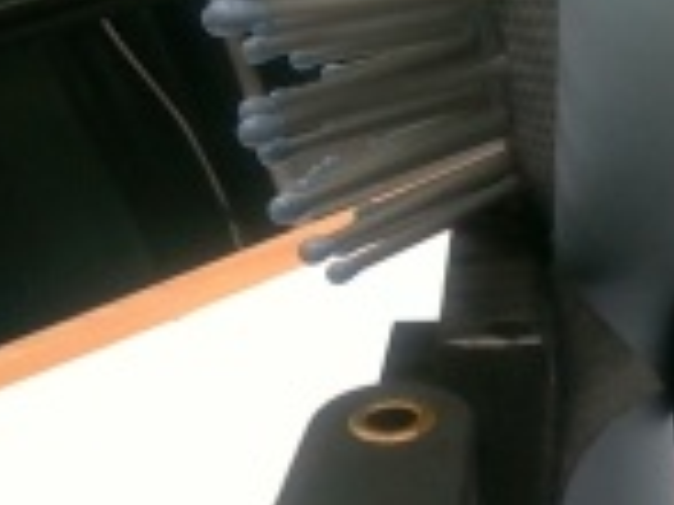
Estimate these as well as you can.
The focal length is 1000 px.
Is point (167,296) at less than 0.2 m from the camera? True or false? false
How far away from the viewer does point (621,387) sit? Roughly 0.091 m.
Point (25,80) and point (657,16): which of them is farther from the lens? Point (25,80) is the more distant one.
